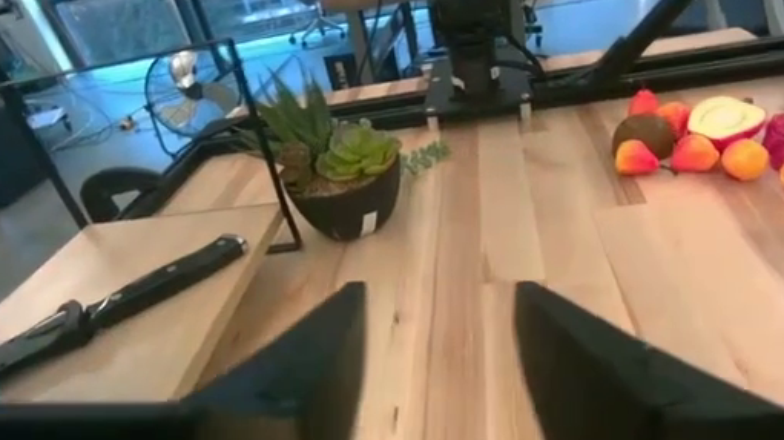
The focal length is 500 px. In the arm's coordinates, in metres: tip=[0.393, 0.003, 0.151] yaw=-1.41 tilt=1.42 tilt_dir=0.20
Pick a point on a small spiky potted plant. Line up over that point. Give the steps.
Small spiky potted plant: pixel (336, 155)
Where the gripper would land: below the image
Offset right in the image ≈ -0.083 m
Offset up in the image ≈ 0.294 m
Image right, in the arm's axes = (cos(yaw), sin(yaw)) = (cos(-1.41), sin(-1.41)) = (0.160, -0.987)
Image up, in the arm's axes = (-sin(yaw), cos(yaw)) = (0.987, 0.160)
Move = offset right × image right + offset up × image up = -0.083 × (0.160, -0.987) + 0.294 × (0.987, 0.160) = (0.277, 0.129) m
Goal = tip + move = (0.393, 0.003) + (0.277, 0.129) = (0.670, 0.132) m
Length of the move = √(0.277² + 0.129²) = 0.306 m
Lined up before moving (within 0.02 m)? 0.306 ≥ 0.02, so no
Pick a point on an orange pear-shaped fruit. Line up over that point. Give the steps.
Orange pear-shaped fruit: pixel (695, 157)
Where the gripper would land: below the image
Offset right in the image ≈ 0.207 m
Offset up in the image ≈ 0.294 m
Image right, in the arm's axes = (cos(yaw), sin(yaw)) = (cos(-1.41), sin(-1.41)) = (0.160, -0.987)
Image up, in the arm's axes = (-sin(yaw), cos(yaw)) = (0.987, 0.160)
Move = offset right × image right + offset up × image up = 0.207 × (0.160, -0.987) + 0.294 × (0.987, 0.160) = (0.323, -0.157) m
Goal = tip + move = (0.393, 0.003) + (0.323, -0.157) = (0.716, -0.154) m
Length of the move = √(0.323² + (-0.157)²) = 0.359 m
Lined up before moving (within 0.02 m)? 0.359 ≥ 0.02, so no
